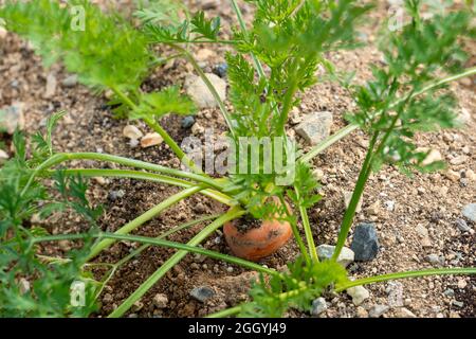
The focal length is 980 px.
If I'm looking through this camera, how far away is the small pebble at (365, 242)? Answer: 55 centimeters.
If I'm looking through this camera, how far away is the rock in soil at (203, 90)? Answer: 64 centimeters.
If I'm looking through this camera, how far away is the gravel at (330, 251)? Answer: 55 centimeters.
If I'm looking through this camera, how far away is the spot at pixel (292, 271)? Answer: 50 centimeters.
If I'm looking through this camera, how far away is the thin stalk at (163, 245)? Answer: 50 centimeters.
